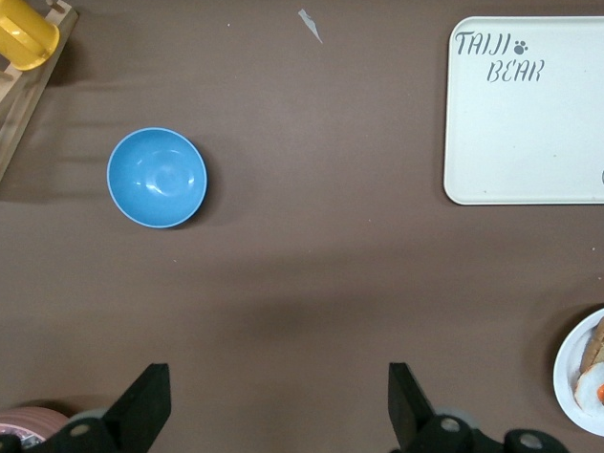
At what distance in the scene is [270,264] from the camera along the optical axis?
0.563 metres

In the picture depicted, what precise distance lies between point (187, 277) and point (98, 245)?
5.57 inches

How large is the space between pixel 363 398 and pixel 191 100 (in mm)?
528

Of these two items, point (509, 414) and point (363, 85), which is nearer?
point (363, 85)

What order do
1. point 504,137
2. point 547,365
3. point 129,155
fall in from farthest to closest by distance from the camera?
point 547,365 → point 504,137 → point 129,155

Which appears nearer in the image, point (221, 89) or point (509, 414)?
point (221, 89)

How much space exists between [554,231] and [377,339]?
12.57 inches

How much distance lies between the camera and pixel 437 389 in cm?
59.1

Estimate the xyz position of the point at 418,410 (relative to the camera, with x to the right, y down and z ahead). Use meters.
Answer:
(0.036, 0.057, 0.113)

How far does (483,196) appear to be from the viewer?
1.812 feet

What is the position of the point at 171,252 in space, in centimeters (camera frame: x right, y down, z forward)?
(-19.7, 4.0, 55.9)

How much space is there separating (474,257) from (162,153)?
1.600ft

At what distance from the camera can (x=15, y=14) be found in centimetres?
41.2

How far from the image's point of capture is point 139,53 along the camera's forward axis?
1.711 ft

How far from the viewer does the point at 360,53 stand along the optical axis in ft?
1.726

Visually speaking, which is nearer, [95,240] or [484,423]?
[95,240]

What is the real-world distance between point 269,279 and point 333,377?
18.8cm

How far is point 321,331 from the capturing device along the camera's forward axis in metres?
0.576

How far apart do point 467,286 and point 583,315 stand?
196 mm

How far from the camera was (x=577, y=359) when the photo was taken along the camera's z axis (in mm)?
575

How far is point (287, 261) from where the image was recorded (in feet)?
1.845

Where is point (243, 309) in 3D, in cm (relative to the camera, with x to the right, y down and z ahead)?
(-9.1, 12.8, 57.1)

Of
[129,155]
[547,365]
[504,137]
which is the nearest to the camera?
[129,155]
